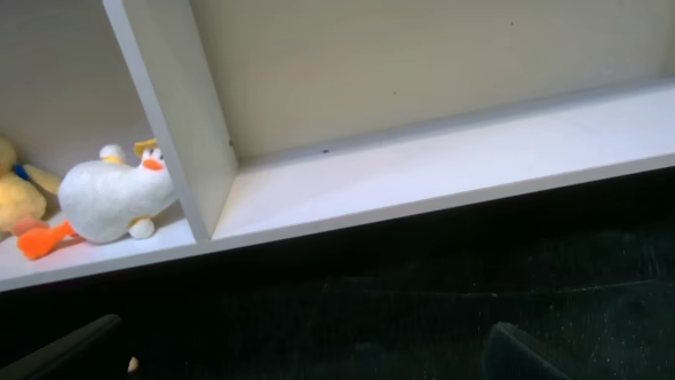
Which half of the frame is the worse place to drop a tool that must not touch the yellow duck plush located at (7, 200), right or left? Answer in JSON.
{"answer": "left"}

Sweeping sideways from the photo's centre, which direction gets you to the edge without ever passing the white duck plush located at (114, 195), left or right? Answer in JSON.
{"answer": "right"}

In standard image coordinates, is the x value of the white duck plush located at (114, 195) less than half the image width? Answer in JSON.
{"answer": "yes"}

